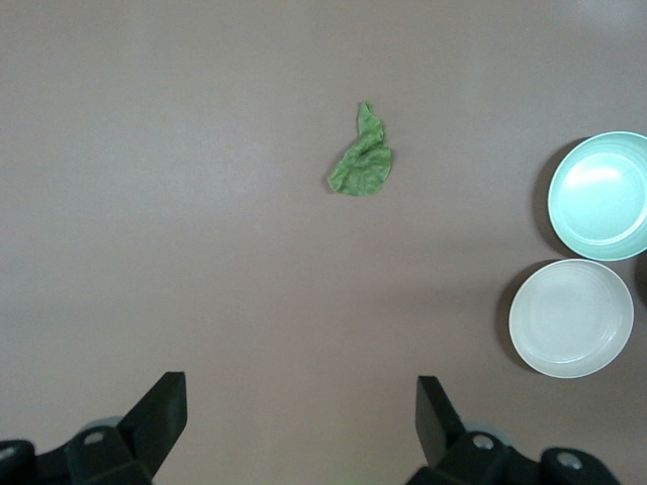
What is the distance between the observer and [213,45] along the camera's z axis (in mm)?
603

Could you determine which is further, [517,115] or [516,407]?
[516,407]

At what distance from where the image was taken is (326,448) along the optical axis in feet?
2.256

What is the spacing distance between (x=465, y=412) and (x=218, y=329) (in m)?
0.448

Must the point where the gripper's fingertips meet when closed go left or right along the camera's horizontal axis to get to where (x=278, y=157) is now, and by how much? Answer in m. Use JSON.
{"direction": "left", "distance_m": 0.066}

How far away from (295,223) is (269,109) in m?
0.184

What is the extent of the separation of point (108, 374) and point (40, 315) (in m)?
0.152

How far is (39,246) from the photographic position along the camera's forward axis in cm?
64.9

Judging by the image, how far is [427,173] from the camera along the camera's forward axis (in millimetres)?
623

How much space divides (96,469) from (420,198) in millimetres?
590

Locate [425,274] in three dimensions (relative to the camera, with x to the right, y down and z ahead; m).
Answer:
(0.162, 0.045, 0.644)

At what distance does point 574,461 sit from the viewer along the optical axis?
9.3 cm

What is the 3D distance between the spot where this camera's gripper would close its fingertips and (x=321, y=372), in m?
0.528

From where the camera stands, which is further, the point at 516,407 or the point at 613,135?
the point at 516,407

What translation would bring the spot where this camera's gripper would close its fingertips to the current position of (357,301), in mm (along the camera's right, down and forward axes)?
(61, 29, 488)

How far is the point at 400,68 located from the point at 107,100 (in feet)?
1.523

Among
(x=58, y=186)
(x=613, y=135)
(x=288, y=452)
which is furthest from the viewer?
(x=288, y=452)

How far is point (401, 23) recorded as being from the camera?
0.595 metres

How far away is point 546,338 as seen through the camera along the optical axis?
0.649 meters

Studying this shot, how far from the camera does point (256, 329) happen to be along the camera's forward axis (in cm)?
66.2

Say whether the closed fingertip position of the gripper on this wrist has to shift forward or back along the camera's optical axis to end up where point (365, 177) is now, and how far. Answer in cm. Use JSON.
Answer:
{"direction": "forward", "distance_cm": 45.5}

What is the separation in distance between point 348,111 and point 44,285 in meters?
0.583

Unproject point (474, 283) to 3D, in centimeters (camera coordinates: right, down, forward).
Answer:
(24.4, 6.0, 64.5)

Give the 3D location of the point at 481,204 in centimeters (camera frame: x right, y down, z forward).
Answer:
(24.9, -6.8, 62.8)

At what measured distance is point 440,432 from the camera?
117 millimetres

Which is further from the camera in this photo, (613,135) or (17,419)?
(17,419)

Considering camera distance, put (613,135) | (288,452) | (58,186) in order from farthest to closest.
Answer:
(288,452)
(58,186)
(613,135)
